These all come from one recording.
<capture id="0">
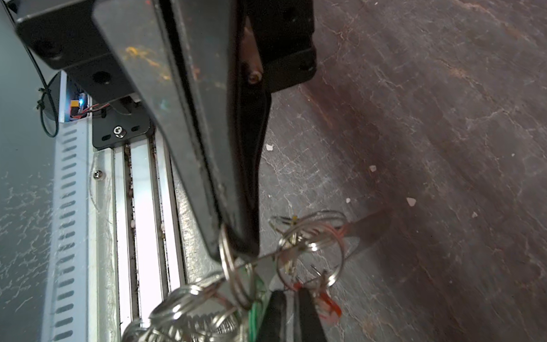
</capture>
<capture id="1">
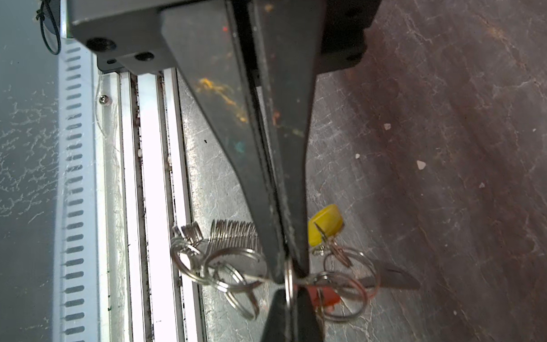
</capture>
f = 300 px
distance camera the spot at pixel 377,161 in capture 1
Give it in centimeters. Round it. 30 centimetres
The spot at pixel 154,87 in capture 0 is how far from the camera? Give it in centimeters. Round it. 9 centimetres
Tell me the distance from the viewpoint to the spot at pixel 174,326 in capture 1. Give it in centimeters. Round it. 30 centimetres
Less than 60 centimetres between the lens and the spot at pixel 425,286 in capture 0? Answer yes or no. yes
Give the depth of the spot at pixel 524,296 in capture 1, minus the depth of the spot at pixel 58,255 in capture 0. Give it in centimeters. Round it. -5 centimetres
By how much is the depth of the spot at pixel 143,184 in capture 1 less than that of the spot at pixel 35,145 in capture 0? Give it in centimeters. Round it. 6 centimetres
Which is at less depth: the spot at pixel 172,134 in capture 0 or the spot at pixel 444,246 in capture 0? the spot at pixel 172,134 in capture 0
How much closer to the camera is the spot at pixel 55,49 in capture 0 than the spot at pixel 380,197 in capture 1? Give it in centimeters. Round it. 20 centimetres
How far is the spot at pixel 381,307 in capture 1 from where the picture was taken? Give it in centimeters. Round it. 29 centimetres
